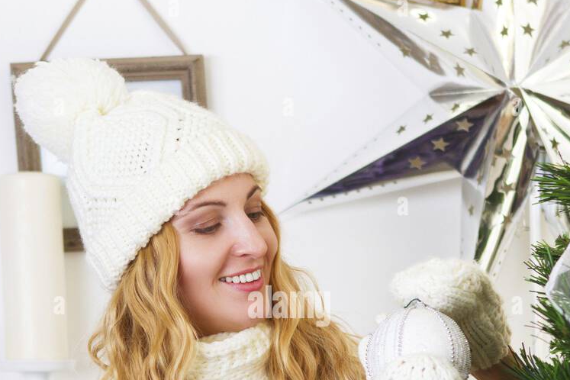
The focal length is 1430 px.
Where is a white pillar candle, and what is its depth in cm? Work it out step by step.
Location: (33, 266)
Opposite edges: (27, 171), (37, 358)
Apparent size = sqrt((37 - 27)^2 + (358 - 171)^2) = 187 px
Actual size ≈ 23.8 cm
Depth = focal length * actual size / apparent size = 1430 * 23.8 / 187 = 182.0 cm
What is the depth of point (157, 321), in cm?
138.5
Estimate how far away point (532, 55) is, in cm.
174.8
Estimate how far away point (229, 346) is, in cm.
136.6
